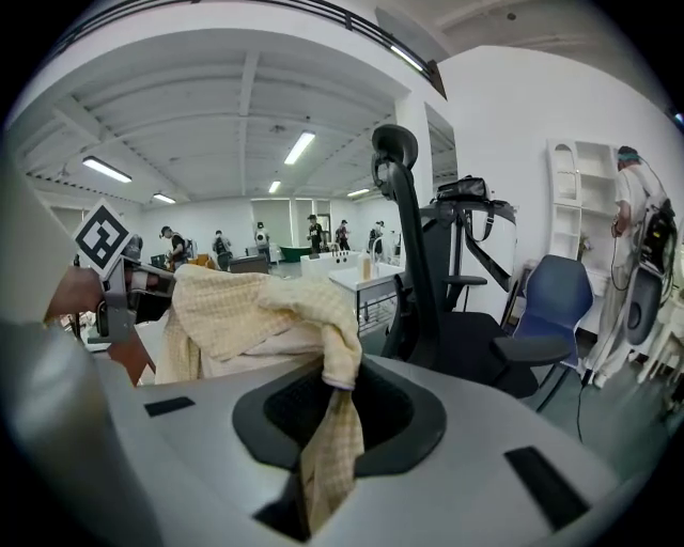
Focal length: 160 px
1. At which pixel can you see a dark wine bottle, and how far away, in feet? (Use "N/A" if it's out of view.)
N/A
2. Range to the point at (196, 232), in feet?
The distance between the camera and the point at (196, 232) comes out to 12.4ft.
